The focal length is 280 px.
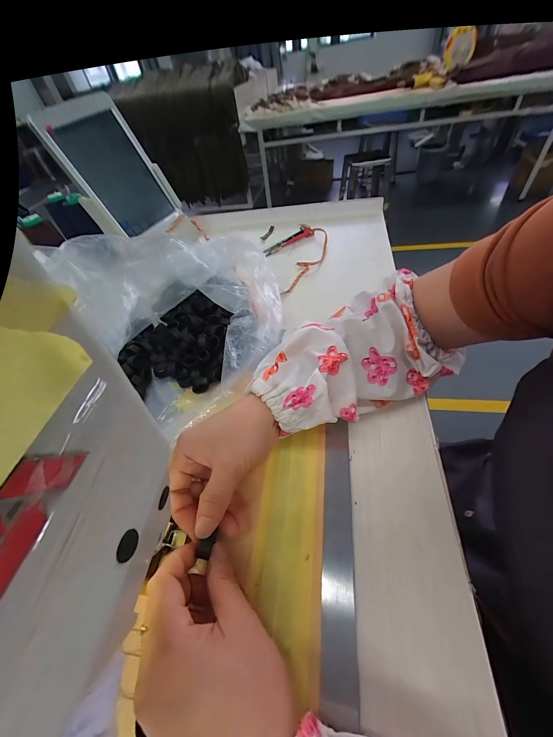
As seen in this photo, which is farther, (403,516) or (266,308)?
(266,308)

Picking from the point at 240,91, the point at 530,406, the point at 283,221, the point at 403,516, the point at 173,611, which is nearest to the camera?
the point at 173,611

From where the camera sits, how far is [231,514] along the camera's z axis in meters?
0.216

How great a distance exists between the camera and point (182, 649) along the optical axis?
14.1cm

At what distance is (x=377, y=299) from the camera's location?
26.1 cm

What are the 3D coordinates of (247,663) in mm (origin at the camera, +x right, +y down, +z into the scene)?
(-16, 157, 149)

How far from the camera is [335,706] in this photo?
17.6 cm

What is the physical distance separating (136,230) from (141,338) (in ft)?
0.821

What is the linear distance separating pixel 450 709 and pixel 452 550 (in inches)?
3.22

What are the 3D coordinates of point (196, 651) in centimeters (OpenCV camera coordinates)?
(-4.1, 14.4, 14.2)

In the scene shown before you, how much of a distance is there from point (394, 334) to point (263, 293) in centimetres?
20.1

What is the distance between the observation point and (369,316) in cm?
27.0

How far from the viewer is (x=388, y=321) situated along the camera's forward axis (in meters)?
0.253

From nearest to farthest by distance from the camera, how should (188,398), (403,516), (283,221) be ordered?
(403,516) → (188,398) → (283,221)

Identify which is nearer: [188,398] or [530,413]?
[530,413]

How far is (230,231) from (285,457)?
0.537 m

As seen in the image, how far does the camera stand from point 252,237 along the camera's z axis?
24.68 inches

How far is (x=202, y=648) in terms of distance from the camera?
14.5cm

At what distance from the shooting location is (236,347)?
328 millimetres

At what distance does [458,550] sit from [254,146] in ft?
9.333

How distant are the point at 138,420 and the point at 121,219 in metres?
0.508

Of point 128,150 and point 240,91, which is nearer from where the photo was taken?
point 128,150

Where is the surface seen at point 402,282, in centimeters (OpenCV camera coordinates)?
(12.6, -8.6, 28.0)
